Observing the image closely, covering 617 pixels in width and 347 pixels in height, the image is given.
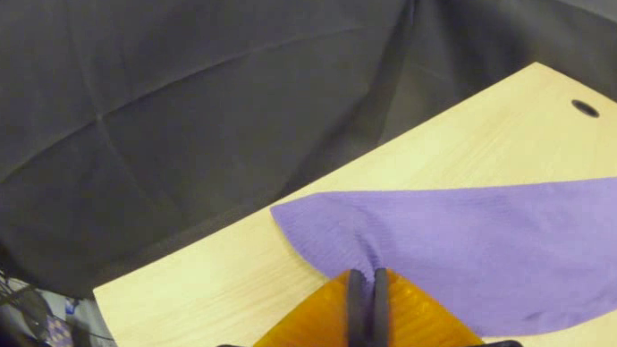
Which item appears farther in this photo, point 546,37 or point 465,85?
point 465,85

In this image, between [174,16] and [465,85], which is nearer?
[174,16]

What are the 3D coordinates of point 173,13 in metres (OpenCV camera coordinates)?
(-0.305, -0.359, 0.462)

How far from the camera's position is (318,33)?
65.7 cm

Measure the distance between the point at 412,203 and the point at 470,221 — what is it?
46 mm

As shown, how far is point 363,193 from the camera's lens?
0.679ft

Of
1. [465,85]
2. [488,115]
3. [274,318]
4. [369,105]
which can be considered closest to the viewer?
[274,318]

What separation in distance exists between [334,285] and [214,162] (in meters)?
0.69

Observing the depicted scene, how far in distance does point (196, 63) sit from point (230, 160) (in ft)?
1.04

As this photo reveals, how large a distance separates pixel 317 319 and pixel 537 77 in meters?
0.58

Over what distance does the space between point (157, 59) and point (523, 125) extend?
0.68 meters

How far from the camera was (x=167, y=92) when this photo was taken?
1.874 ft

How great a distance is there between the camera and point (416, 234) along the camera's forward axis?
6.91 inches

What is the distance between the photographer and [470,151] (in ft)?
0.80

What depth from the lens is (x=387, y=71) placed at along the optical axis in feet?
2.82

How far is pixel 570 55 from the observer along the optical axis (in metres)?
0.40

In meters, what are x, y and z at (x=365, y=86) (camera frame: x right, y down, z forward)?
(0.174, -0.315, 0.854)

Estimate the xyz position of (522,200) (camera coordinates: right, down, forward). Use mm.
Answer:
(166, 29, 179)

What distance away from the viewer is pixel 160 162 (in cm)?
66.5

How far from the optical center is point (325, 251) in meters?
0.17

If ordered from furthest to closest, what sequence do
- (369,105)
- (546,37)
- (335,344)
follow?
1. (369,105)
2. (546,37)
3. (335,344)

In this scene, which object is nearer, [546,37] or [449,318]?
[449,318]

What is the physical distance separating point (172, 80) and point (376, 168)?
53.9 cm
